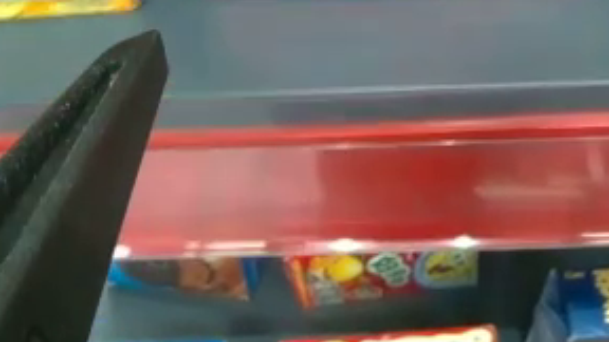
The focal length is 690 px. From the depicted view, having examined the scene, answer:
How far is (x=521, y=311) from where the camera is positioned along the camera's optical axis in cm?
56.7

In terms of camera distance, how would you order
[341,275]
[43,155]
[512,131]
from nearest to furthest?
[43,155]
[512,131]
[341,275]

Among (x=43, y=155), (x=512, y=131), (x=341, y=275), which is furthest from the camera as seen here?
(x=341, y=275)

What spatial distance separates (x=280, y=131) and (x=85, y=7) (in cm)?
7.9

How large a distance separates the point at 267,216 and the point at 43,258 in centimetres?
11.7

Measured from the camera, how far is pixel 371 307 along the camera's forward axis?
584 mm

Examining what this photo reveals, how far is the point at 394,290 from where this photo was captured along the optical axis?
0.575 meters

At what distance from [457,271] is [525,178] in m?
0.384

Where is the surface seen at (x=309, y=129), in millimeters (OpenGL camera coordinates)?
(2, 12, -192)

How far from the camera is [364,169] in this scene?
0.627 ft

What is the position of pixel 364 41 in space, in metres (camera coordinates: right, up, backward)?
(0.018, 0.039, -0.205)

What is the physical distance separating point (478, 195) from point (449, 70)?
0.037 metres

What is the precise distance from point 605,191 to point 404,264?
1.194 ft

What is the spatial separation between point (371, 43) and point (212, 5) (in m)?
0.053

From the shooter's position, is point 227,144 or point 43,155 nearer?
point 43,155

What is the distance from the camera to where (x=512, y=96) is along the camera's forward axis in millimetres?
188

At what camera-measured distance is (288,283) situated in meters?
0.601

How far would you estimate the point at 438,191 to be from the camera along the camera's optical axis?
0.193 meters

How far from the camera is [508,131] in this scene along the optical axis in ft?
0.610

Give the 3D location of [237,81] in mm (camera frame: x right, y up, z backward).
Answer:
(-19, 26, -202)

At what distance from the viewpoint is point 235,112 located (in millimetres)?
197

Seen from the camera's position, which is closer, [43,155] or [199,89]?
[43,155]

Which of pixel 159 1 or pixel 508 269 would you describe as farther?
pixel 508 269
